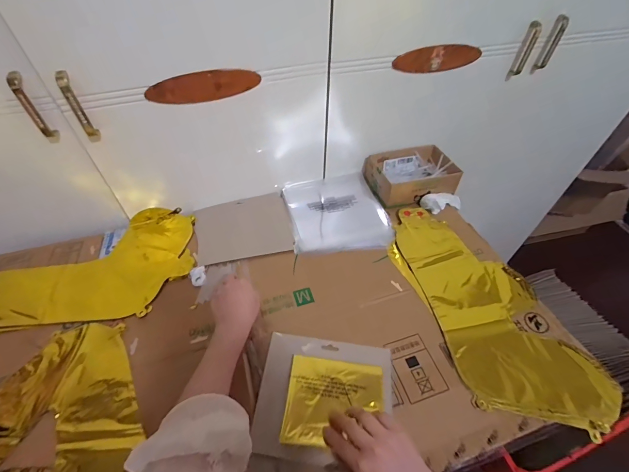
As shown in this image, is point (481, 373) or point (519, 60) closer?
point (481, 373)

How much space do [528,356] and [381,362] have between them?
0.800 feet

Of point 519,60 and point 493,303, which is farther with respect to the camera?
point 519,60

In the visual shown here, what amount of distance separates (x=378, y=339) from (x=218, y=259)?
0.334 m

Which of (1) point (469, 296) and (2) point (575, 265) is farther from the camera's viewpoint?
(2) point (575, 265)

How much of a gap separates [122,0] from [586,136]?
1356 millimetres

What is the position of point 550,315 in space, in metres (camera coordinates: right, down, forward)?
(0.424, 0.143, 0.572)

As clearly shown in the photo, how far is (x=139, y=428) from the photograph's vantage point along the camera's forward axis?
0.431m

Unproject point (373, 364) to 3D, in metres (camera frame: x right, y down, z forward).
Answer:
(0.093, 0.203, 0.498)

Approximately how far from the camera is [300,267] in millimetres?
612

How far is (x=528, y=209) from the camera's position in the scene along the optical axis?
140.6cm

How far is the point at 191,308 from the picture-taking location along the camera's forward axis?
0.555 m

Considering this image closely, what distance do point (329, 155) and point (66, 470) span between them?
70.4 cm

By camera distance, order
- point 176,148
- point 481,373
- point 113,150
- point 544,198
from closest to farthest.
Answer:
point 481,373 → point 113,150 → point 176,148 → point 544,198

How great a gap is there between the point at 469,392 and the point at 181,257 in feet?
1.840

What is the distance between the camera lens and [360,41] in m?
0.598

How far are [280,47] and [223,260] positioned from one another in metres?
0.441

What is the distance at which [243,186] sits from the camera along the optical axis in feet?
2.425

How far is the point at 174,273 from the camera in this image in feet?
1.959

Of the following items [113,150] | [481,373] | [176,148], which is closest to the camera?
[481,373]

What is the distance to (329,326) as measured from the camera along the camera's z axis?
538 millimetres

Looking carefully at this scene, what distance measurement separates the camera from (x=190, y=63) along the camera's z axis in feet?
1.970

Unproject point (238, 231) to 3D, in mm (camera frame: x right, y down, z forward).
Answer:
(-166, -9, 668)
